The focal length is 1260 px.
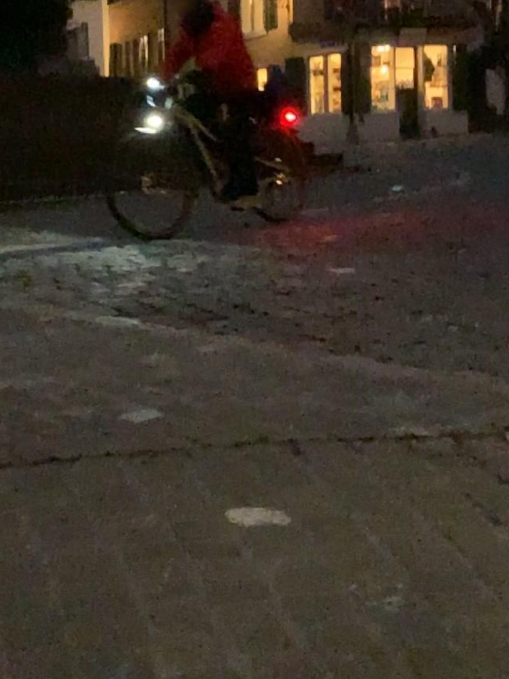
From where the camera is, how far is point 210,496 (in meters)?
2.39

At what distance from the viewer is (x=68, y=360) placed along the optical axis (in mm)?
3887

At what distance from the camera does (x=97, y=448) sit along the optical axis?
9.22 feet

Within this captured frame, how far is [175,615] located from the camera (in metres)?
1.74

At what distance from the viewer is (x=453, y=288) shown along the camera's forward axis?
15.9 feet

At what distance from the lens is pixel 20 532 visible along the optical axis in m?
2.16

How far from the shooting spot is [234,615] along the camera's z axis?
5.72ft

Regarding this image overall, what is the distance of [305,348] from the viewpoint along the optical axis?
3.98 m

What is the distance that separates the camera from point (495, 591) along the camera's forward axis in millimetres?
1821
